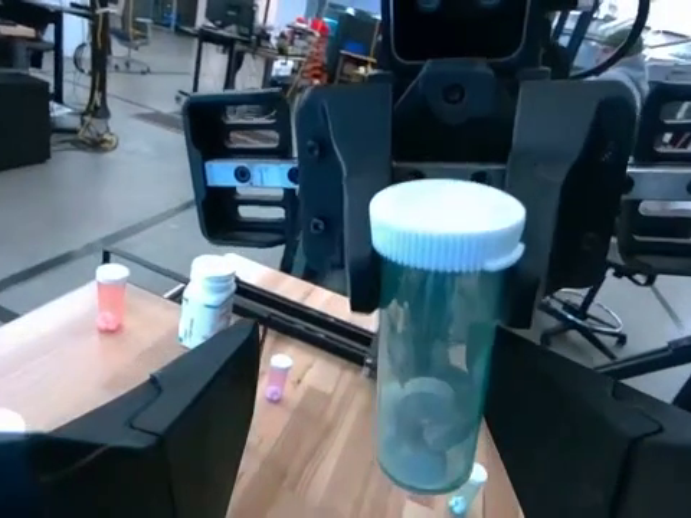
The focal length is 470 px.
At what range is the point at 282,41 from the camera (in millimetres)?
4786

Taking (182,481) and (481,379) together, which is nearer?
(182,481)

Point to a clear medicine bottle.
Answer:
[444,353]

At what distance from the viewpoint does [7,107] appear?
8.799 ft

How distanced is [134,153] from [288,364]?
3.69 m

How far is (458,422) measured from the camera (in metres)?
0.09

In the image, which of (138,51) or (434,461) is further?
(138,51)

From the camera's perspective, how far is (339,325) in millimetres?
775

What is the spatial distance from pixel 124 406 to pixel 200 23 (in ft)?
17.98

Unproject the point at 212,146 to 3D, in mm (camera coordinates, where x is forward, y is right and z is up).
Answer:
(173, -50, 42)

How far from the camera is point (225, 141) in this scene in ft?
0.56

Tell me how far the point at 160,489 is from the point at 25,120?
350.8 cm

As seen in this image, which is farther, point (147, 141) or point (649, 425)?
point (147, 141)

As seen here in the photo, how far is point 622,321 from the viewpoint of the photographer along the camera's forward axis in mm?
2799

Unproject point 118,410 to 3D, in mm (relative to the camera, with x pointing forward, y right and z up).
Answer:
(63, -31, -21)

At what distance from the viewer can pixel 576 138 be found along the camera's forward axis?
124 mm

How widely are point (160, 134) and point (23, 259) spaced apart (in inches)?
99.93

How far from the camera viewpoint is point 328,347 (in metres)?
0.73
